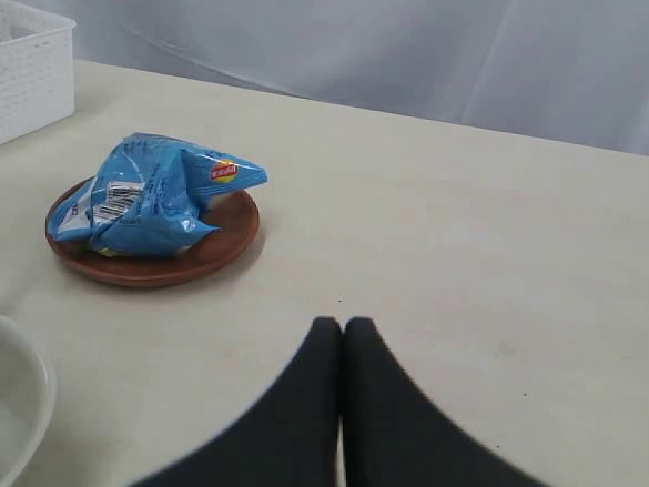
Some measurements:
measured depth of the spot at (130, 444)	295 millimetres
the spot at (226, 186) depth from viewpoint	422 millimetres
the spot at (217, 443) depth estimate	70 millimetres
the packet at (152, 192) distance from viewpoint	385 millimetres
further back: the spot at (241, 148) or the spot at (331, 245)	the spot at (241, 148)
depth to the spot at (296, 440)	70 millimetres
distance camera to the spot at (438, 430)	75 millimetres
